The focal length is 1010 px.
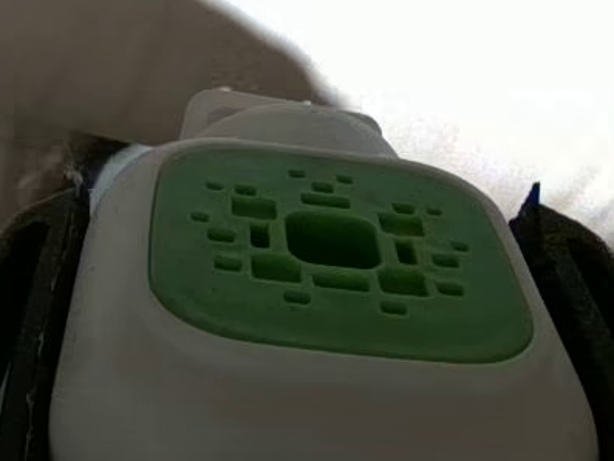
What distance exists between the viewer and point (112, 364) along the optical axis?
0.077m

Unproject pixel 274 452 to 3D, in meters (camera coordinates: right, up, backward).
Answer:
(-0.002, -0.017, -0.073)

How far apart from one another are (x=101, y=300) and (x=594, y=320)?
0.045m

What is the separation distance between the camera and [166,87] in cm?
27.9

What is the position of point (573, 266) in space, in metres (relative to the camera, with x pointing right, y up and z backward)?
(0.026, -0.004, -0.102)

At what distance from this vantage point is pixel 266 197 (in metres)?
0.093

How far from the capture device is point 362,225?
9.2 cm

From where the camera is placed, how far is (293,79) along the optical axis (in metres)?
0.287

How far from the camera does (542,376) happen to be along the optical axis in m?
0.083

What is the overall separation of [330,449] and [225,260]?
0.020 m

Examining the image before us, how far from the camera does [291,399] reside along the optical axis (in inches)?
2.96

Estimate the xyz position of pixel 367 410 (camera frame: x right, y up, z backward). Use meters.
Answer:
(0.004, -0.014, -0.076)

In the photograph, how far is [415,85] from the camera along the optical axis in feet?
0.946

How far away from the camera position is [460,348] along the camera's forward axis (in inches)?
3.22
